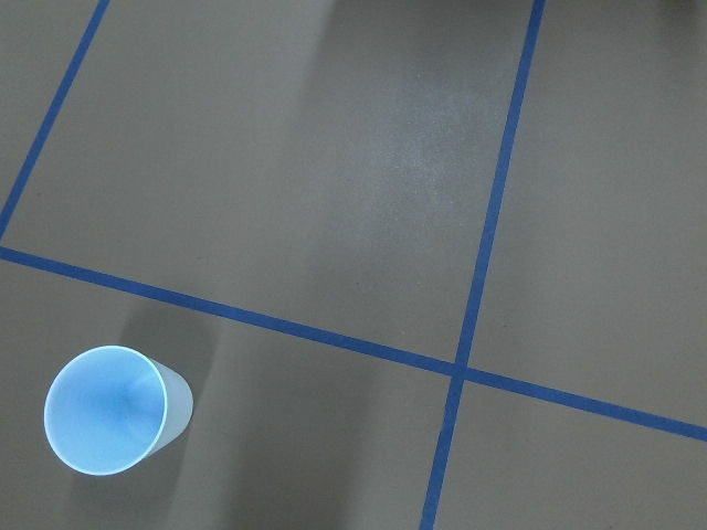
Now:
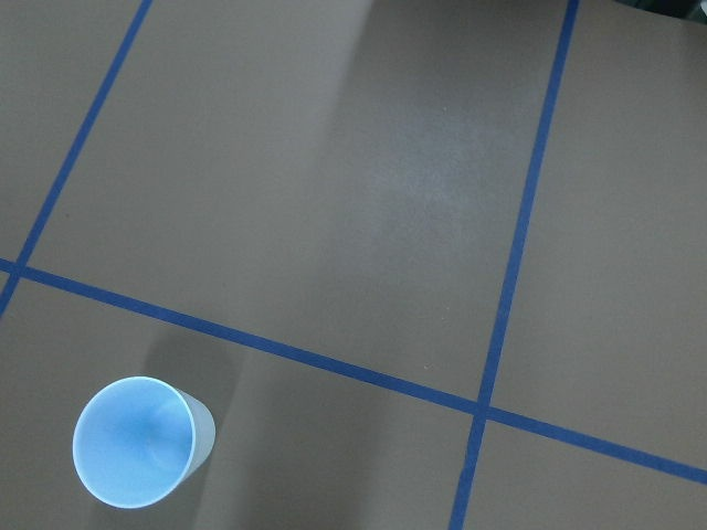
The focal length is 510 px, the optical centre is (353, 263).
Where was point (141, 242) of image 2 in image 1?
[115, 216]
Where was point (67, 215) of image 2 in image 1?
[39, 191]
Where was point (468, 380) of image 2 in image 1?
[446, 343]
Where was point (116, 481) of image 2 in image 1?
[90, 450]
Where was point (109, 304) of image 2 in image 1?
[84, 278]
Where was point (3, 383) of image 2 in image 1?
out of view
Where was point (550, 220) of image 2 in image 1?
[525, 183]
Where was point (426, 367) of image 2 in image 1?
[404, 331]
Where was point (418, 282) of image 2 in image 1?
[394, 248]
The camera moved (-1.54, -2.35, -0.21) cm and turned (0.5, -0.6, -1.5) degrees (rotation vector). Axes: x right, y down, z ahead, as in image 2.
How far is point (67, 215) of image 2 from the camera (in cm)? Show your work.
In image 1: (39, 191)
Lens distortion: small
Without the rotation = (39, 191) rotated by (-0.5, 0.6, 1.5) degrees = (49, 188)
Parallax in y = 188 - 215 = -27 px
Pixels from centre = 188 - 263 = -75 px
Depth = (focal length * move down - pixels from centre * move ahead) / parallax = (510 * (-2.35) - (-75) * (-0.21)) / (-27) = (-1198.5 - 15.75) / (-27) = -1214.25 / (-27) = 45.0 cm
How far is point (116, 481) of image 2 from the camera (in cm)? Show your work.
In image 1: (90, 450)
Lens distortion: small
Without the rotation = (90, 450) rotated by (-0.5, 0.6, 1.5) degrees = (91, 447)
Parallax in y = 447 - 481 = -34 px
Pixels from centre = 447 - 263 = 184 px
Depth = (focal length * move down - pixels from centre * move ahead) / parallax = (510 * (-2.35) - 184 * (-0.21)) / (-34) = (-1198.5 - (-38.64)) / (-34) = -1159.86 / (-34) = 34.1 cm
